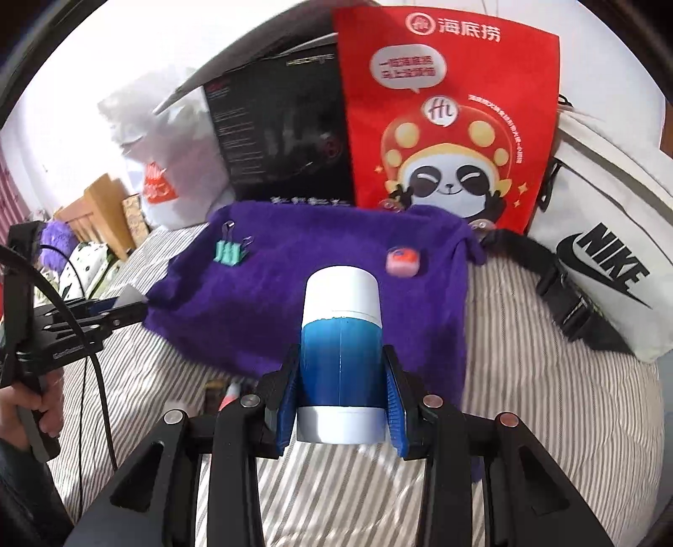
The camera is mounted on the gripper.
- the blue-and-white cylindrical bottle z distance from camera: 97 millimeters.
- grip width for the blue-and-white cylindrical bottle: 34 millimeters.
